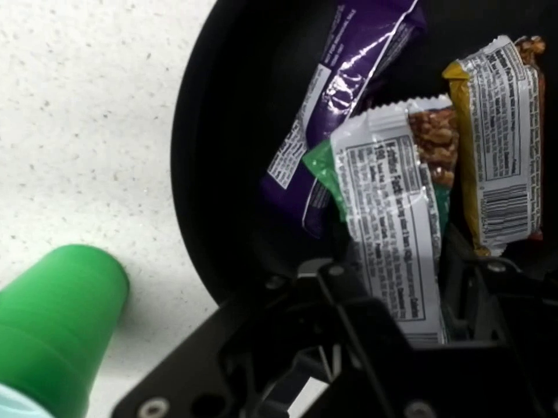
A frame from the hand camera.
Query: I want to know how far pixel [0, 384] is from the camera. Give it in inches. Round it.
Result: 7 inches.
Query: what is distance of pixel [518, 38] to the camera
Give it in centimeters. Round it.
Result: 21 centimeters.
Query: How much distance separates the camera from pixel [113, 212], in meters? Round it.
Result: 0.28 meters.
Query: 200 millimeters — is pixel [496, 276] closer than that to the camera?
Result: Yes.
